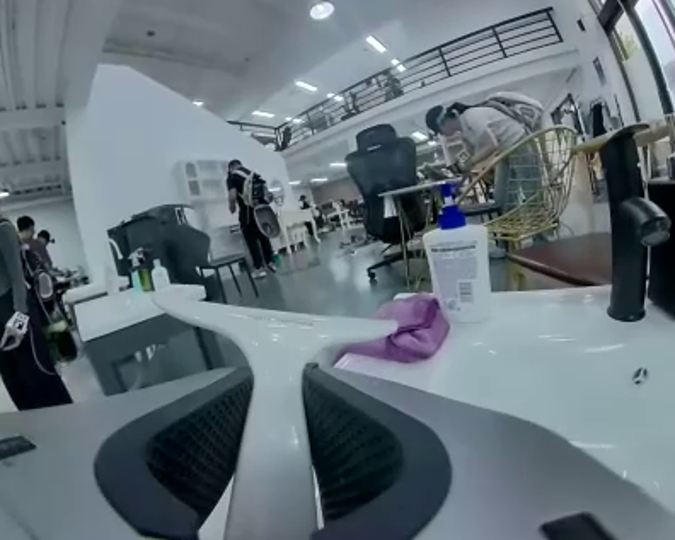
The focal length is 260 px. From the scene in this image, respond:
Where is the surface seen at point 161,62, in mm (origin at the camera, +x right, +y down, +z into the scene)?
(-4100, -5069, 4043)

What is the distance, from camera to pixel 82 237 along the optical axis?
170.3cm

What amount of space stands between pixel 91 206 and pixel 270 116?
7307 millimetres

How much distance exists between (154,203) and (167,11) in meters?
4.448

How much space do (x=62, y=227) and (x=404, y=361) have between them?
567.4 cm

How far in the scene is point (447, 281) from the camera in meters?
0.312

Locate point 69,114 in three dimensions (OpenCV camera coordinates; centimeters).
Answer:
(-266.5, -153.6, 140.9)

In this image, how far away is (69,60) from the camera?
2.994ft

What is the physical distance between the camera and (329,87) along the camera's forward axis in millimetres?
7099

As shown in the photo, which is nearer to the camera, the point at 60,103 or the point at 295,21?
the point at 60,103

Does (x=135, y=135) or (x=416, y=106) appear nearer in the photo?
(x=135, y=135)

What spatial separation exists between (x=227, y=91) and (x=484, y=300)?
8652 millimetres

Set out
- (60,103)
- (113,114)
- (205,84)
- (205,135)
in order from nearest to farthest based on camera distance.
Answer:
(60,103) < (113,114) < (205,135) < (205,84)

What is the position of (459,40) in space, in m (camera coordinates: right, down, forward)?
(2.782, -4.523, 3.983)

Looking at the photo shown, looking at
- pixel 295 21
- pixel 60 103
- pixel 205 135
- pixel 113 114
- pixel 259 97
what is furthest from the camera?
pixel 259 97

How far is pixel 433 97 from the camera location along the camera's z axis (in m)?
4.538

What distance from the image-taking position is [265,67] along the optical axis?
5.696 m

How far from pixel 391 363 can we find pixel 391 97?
649.5 cm

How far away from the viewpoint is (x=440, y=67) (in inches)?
178.24

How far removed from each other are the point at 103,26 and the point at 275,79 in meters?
6.627

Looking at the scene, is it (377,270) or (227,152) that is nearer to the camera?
(377,270)

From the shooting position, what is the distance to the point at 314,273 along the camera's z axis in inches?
111.78

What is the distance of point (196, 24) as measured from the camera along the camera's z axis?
348.3cm
